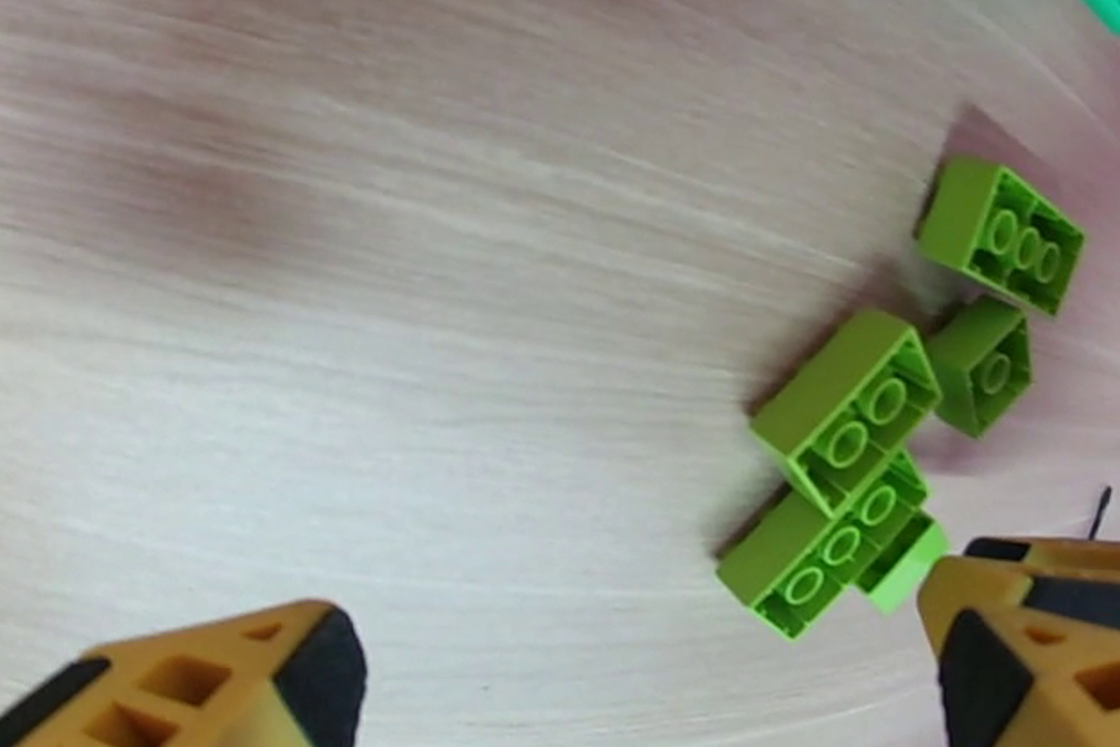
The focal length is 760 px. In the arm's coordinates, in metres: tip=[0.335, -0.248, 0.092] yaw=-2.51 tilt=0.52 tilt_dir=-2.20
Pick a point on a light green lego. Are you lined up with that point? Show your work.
Light green lego: pixel (981, 360)
Where the gripper would land: (470, 396)
Gap right in the image ≈ 0.142 m
Gap up in the image ≈ -0.013 m (measured parallel to the ground, though from here the point appears above the landing spot)
Image right, in the arm's axes = (cos(yaw), sin(yaw)) = (cos(-2.51), sin(-2.51)) = (-0.807, -0.590)
Image up, in the arm's axes = (-sin(yaw), cos(yaw)) = (0.590, -0.807)
Move = gap right × image right + gap up × image up = 0.142 × (-0.807, -0.590) + (-0.013) × (0.590, -0.807) = (-0.122, -0.073) m
Target = tip + move = (0.335, -0.248) + (-0.122, -0.073) = (0.213, -0.321) m
Distance to move = √((-0.122)² + (-0.073)²) = 0.142 m
Lined up (within 0.02 m)? 0.142 ≥ 0.02, so no
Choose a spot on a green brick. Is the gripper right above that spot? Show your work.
Green brick: pixel (990, 224)
Where the gripper would land: (470, 396)
Gap right in the image ≈ 0.139 m
Gap up in the image ≈ 0.028 m
Image right, in the arm's axes = (cos(yaw), sin(yaw)) = (cos(-2.51), sin(-2.51)) = (-0.807, -0.590)
Image up, in the arm's axes = (-sin(yaw), cos(yaw)) = (0.590, -0.807)
Move = gap right × image right + gap up × image up = 0.139 × (-0.807, -0.590) + 0.028 × (0.590, -0.807) = (-0.096, -0.105) m
Target = tip + move = (0.335, -0.248) + (-0.096, -0.105) = (0.239, -0.353) m
Distance to move = √((-0.096)² + (-0.105)²) = 0.142 m
Lined up (within 0.02 m)? 0.142 ≥ 0.02, so no
